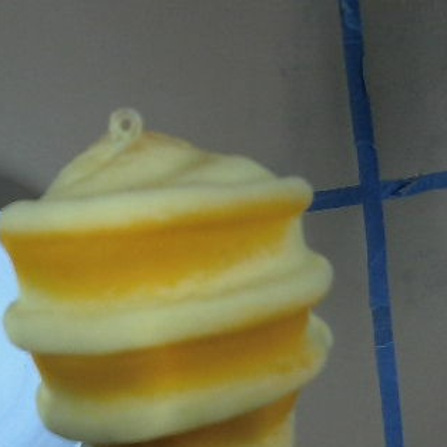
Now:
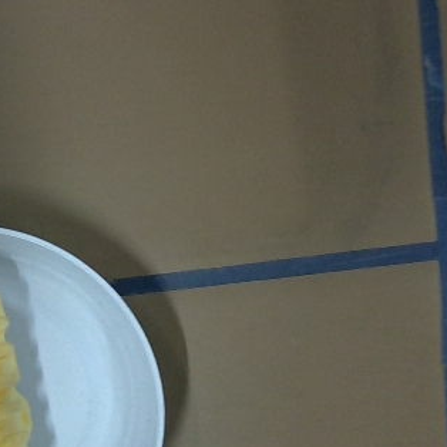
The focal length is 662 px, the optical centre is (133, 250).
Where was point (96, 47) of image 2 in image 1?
out of view
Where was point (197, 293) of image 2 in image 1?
hidden
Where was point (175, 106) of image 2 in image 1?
[96, 55]
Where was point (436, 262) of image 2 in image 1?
[360, 206]
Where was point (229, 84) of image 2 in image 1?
[149, 31]
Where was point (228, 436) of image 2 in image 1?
hidden
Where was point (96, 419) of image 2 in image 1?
[30, 374]
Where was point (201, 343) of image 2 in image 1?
hidden
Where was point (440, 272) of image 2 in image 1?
[365, 216]
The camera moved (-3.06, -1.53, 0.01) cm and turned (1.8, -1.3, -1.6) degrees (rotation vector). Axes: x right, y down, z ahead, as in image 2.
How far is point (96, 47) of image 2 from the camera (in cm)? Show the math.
In image 1: out of view, so can't triangulate
Depth by eye ≈ 34.4 cm
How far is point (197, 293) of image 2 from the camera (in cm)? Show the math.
In image 1: hidden, so can't triangulate
Depth by eye ≈ 36.0 cm
